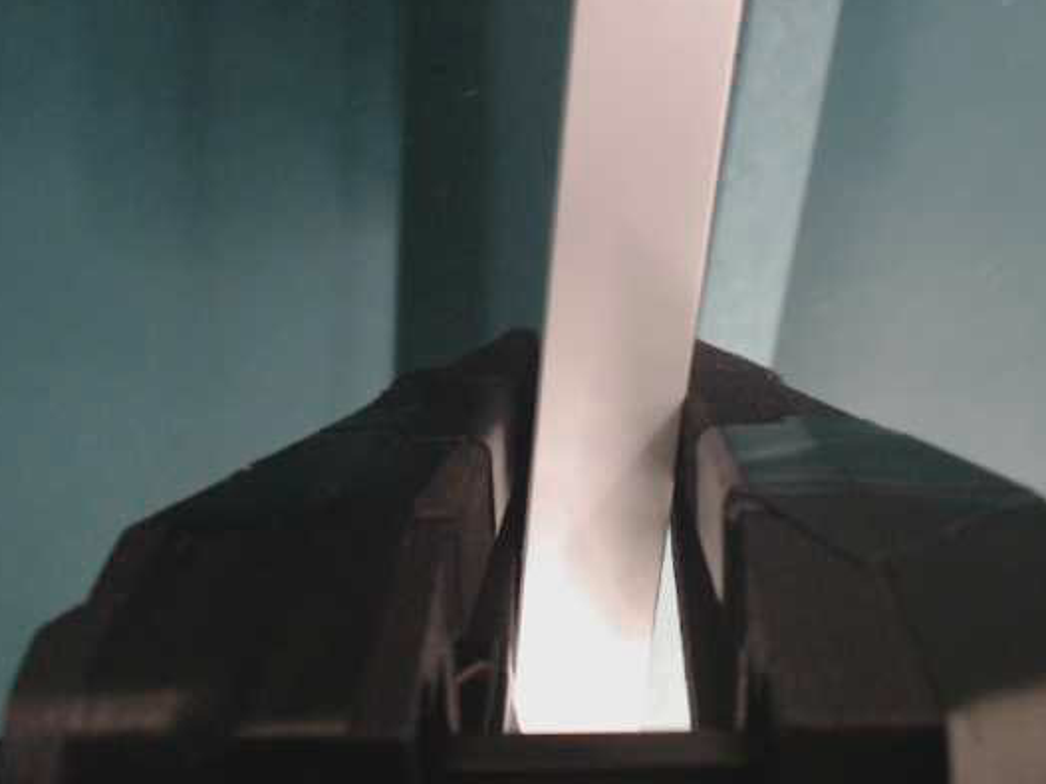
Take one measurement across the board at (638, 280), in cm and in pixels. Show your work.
Physical size ≈ 1.5 cm
Opposite edges: (551, 273), (701, 286)
Apparent size = √((701 − 551)² + (286 − 273)²) = 151 px
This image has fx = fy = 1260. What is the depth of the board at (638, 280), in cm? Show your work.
Distance = focal length × physical size / apparent size = 1260 × 1.5 / 151 = 12.5 cm
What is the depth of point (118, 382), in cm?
19.1
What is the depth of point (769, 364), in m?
0.192
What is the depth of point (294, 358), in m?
0.190
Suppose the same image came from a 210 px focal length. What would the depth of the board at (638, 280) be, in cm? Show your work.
Distance = focal length × physical size / apparent size = 210 × 1.5 / 151 = 2.1 cm
